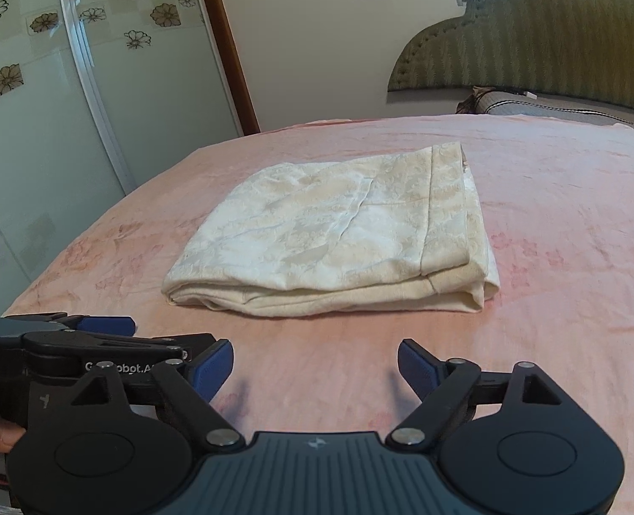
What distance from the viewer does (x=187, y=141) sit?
4.184 ft

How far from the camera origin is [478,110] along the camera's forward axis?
1004 millimetres

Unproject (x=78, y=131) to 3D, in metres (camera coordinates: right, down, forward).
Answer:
(-0.778, -0.426, 0.758)

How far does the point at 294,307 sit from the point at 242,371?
58 mm

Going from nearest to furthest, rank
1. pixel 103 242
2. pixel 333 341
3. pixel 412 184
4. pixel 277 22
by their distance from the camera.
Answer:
pixel 333 341
pixel 412 184
pixel 103 242
pixel 277 22

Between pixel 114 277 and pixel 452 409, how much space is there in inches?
15.67

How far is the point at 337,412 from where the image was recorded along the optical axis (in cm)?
16.2

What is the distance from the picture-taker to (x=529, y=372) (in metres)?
0.074

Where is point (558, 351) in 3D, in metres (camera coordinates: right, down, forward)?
(0.155, 0.058, 0.153)

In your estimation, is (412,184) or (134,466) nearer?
(134,466)

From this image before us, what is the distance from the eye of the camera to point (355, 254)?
0.226 meters

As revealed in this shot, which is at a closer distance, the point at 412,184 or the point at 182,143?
the point at 412,184

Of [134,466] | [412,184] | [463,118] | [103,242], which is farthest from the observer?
[463,118]

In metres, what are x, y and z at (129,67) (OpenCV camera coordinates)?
(-0.727, -0.749, 0.907)

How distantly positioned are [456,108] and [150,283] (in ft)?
4.629

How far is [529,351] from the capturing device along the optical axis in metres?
0.161

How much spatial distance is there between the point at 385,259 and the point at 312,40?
1.495 metres

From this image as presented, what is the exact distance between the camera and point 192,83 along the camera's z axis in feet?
4.125

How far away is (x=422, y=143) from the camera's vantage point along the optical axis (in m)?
0.476

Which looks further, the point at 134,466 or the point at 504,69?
the point at 504,69

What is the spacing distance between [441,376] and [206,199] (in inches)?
17.51

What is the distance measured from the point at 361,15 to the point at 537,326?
1502 millimetres

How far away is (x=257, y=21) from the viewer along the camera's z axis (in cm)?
127.5
